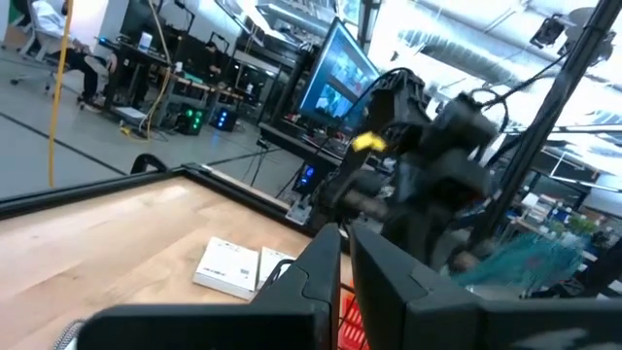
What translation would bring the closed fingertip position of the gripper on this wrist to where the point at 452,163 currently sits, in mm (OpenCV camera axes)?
(127, -33, 201)

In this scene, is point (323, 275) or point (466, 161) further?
point (466, 161)

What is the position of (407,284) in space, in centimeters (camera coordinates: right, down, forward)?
(1.9, 2.2, 6.4)

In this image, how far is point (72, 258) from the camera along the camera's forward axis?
0.363 metres

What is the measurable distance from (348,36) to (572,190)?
176.83 inches

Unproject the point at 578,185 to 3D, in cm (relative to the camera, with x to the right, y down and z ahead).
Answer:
(359.6, 9.7, 421.7)

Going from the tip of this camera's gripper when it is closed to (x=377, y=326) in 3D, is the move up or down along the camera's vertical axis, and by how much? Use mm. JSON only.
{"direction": "down", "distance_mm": 18}

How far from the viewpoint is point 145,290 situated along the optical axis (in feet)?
1.201

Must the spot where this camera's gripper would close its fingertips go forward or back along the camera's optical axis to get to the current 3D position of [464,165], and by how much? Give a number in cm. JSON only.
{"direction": "forward", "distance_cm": 19.7}

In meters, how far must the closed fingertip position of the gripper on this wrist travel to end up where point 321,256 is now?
0.032

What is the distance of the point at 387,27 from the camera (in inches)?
170.94

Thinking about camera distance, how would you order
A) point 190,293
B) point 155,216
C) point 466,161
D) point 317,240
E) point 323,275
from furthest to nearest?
point 155,216, point 190,293, point 466,161, point 317,240, point 323,275

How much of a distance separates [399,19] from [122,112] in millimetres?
3714

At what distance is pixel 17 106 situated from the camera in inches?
115.22

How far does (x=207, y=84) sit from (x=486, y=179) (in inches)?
175.42

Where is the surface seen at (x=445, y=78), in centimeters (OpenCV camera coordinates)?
(186.0, -140.6, 441.1)

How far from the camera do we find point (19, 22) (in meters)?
3.746

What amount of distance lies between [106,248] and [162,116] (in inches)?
154.08

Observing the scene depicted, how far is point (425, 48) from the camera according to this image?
431.9 cm

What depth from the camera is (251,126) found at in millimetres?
4947

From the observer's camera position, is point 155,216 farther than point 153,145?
No

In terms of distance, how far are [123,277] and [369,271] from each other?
388 millimetres

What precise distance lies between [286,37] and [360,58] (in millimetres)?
3641

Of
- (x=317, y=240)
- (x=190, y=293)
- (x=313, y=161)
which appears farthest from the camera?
(x=313, y=161)

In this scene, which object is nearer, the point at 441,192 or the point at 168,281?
the point at 441,192

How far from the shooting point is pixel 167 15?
4114mm

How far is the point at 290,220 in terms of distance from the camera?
0.766m
